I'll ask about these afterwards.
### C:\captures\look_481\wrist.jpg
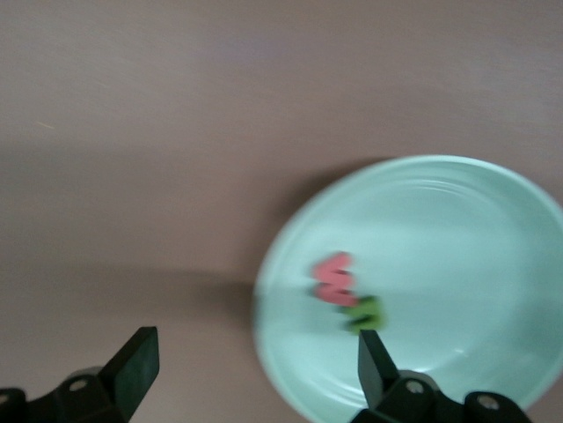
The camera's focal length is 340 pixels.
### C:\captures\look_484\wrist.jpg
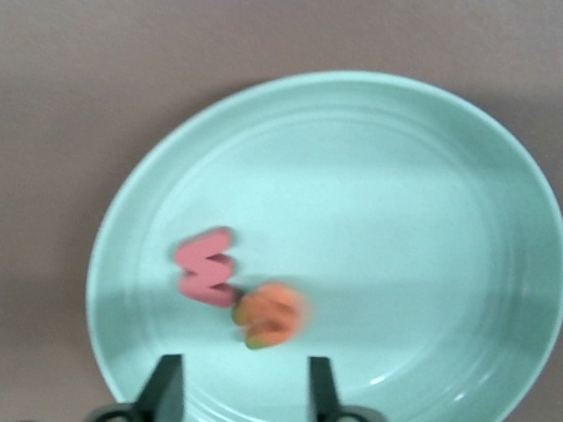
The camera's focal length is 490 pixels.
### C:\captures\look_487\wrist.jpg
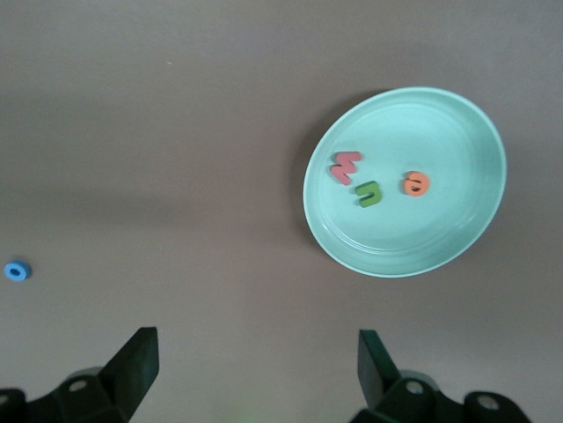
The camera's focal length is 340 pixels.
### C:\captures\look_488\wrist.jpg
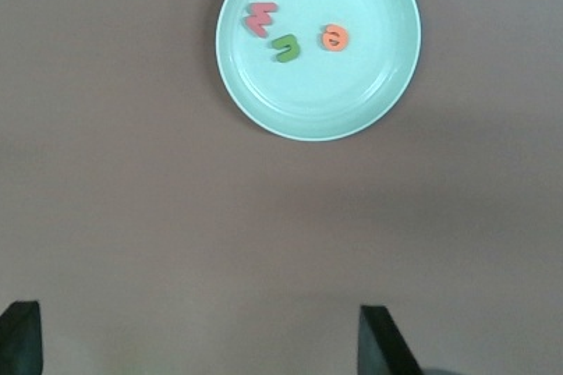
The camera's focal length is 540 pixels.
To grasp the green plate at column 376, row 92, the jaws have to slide right.
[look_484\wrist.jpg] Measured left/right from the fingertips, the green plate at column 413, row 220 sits 7 centimetres right.
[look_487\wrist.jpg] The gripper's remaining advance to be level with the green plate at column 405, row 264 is 21 centimetres.
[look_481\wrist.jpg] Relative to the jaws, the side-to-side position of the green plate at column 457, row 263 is 13 centimetres right.
